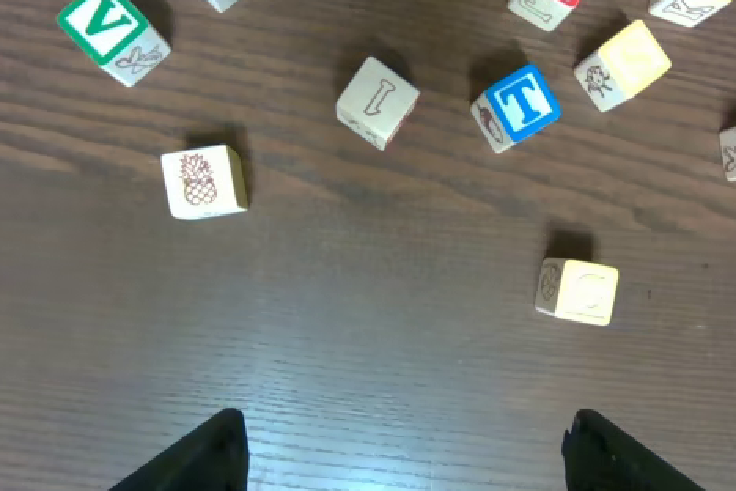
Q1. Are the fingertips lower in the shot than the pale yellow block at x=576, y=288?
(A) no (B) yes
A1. (B)

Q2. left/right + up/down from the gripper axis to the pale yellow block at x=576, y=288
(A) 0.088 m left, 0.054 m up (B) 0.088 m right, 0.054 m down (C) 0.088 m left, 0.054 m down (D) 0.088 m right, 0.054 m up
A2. (B)

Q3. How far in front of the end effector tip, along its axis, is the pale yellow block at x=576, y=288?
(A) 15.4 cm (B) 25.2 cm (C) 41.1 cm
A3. (A)

